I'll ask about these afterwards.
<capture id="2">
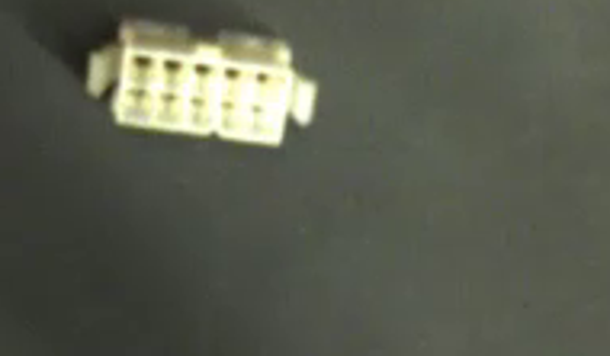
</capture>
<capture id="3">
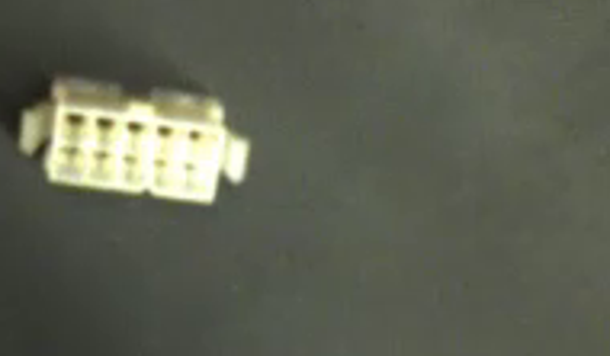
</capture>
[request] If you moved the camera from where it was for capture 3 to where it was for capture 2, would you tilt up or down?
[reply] Down.
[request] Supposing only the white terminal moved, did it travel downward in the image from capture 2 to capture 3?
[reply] Yes.
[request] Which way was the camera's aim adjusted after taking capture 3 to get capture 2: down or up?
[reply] Down.
